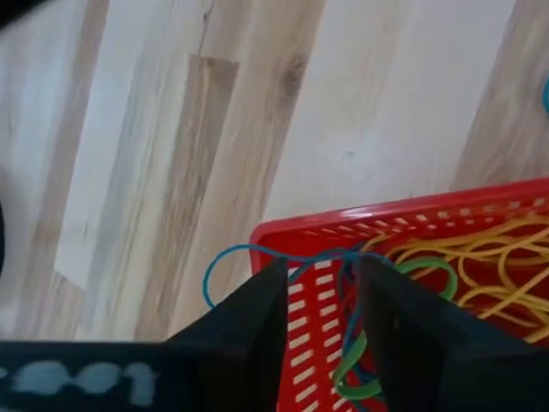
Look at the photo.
Q: distance between the spot at x=380, y=49 and the red bin at pixel x=472, y=285?
Answer: Roughly 0.115 m in a straight line.
Q: distance between the spot at x=154, y=142 and the spot at x=248, y=57?
Answer: Roughly 0.086 m in a straight line.
Q: distance between the spot at x=206, y=55 and the spot at x=375, y=383?
Answer: Roughly 0.204 m in a straight line.
Q: distance between the spot at x=453, y=231 and the spot at x=176, y=23?
Answer: Roughly 0.211 m in a straight line.
